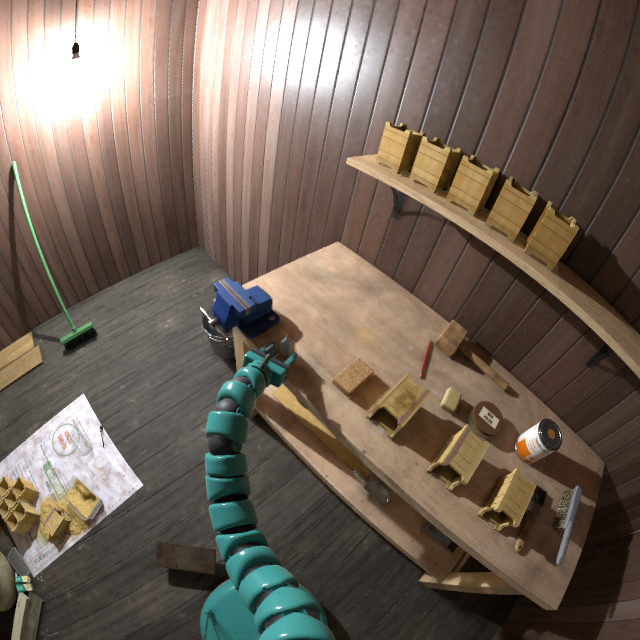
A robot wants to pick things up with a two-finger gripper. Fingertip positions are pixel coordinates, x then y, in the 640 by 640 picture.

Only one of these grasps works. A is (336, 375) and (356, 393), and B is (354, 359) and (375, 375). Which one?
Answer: A

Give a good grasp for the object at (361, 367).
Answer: [[342, 368], [363, 388]]

